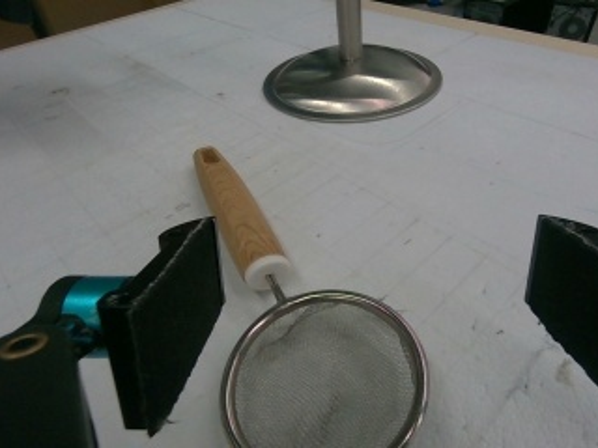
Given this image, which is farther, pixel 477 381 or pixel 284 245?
pixel 284 245

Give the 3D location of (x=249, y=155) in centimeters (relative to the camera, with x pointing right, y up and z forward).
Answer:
(-3.1, 4.4, 26.8)

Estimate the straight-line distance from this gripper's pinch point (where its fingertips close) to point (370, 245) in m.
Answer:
0.08

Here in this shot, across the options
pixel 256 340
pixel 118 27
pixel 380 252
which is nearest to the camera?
pixel 256 340

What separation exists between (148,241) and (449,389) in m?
0.16

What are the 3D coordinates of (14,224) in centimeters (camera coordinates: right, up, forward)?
(-16.1, -0.1, 24.3)

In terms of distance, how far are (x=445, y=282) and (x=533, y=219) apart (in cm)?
6.3

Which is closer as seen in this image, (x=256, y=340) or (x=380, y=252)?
(x=256, y=340)

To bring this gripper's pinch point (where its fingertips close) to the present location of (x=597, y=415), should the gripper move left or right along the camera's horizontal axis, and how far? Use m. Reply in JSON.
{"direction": "right", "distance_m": 0.079}

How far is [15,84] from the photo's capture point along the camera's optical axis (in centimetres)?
41.3

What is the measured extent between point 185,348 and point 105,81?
38.7cm

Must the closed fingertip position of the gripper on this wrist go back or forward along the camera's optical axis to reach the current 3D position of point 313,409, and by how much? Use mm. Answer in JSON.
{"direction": "forward", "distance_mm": 29}

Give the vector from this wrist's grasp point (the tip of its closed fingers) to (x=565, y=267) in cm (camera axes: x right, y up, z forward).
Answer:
(3.8, -0.3, -3.0)

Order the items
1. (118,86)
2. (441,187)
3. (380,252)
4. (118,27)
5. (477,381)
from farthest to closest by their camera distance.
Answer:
(118,27)
(118,86)
(441,187)
(380,252)
(477,381)

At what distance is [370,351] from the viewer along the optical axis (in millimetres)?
153

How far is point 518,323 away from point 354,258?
7.4 centimetres

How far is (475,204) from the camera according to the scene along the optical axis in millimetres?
206

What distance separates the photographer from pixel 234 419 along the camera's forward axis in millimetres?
138

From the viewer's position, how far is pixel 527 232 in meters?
0.19

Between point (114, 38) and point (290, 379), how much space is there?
0.49 meters

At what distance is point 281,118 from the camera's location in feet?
0.99

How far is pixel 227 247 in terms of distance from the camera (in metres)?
0.19

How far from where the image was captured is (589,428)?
12.1cm

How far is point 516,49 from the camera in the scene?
0.35 meters

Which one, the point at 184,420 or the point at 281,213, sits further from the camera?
the point at 281,213

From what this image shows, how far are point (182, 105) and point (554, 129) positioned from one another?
0.28m

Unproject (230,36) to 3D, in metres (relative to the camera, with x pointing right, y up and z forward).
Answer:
(-0.075, 0.210, 0.460)
